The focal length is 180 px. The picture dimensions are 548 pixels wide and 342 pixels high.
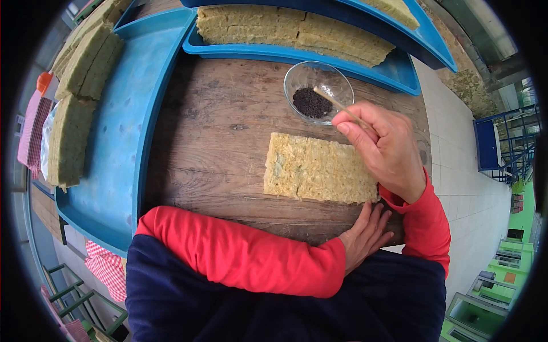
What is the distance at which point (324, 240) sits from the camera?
0.226 meters

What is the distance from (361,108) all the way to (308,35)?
16.3cm

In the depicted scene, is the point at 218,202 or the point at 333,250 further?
the point at 218,202

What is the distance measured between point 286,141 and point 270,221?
0.102 metres

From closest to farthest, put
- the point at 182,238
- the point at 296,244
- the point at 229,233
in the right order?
the point at 182,238 < the point at 229,233 < the point at 296,244

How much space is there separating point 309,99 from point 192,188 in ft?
0.656

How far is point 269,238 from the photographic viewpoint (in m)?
0.183

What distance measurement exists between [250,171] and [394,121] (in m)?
0.173

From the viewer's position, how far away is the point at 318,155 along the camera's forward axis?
210 millimetres

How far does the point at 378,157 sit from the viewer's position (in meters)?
0.148

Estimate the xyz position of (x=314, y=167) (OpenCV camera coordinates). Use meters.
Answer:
(0.043, -0.007, 0.209)

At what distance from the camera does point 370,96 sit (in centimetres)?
25.2

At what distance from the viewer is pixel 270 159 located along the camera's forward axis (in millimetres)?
203

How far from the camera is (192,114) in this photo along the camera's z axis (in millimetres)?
213

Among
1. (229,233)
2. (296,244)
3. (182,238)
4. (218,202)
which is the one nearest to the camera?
(182,238)

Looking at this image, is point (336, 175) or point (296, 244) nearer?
point (296, 244)

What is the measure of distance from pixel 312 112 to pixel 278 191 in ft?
0.376

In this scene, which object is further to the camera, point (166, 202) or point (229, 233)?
point (166, 202)

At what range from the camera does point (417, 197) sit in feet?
0.461

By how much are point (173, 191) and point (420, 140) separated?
0.439 meters

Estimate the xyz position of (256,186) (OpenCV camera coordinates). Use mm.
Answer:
(-29, 16, 219)

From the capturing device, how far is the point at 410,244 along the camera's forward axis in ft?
0.658

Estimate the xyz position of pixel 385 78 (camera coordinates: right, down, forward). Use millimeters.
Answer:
(165, -147, 206)
